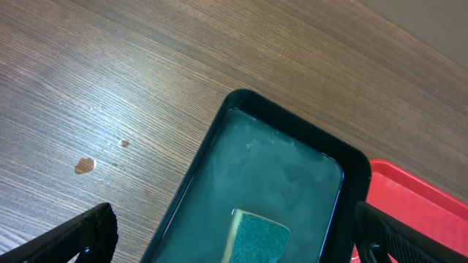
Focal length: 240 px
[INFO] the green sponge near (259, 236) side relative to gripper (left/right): Right
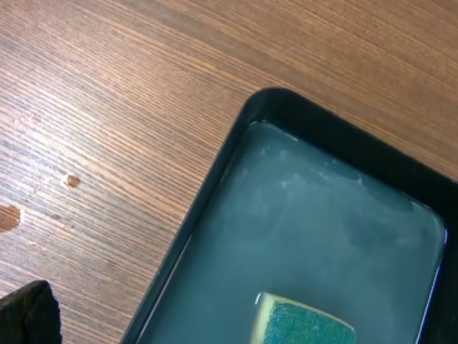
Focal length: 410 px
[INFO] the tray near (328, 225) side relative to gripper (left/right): Right
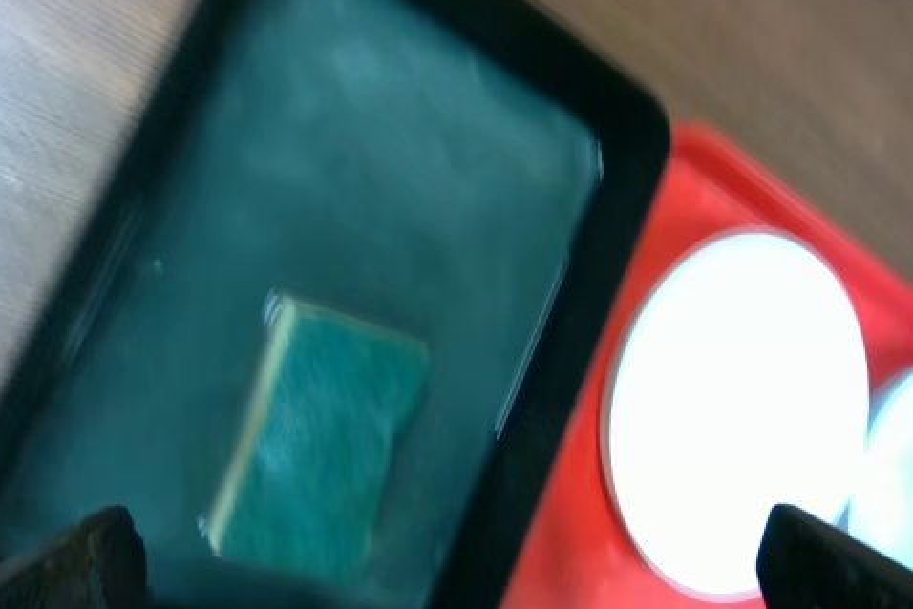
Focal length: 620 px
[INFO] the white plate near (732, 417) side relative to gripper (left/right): Right
